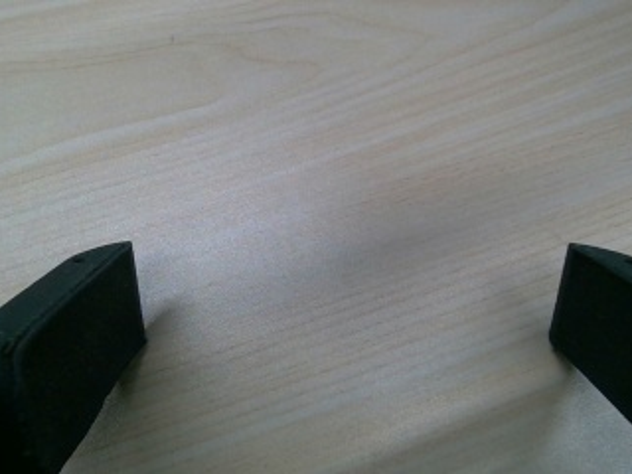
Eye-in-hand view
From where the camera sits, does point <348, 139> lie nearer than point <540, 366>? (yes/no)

no

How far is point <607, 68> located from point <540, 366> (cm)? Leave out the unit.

10.1

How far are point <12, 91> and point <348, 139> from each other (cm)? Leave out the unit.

10.5

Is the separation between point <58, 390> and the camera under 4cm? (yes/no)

no

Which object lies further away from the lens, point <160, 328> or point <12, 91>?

point <12, 91>

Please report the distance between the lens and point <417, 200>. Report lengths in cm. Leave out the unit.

11.5

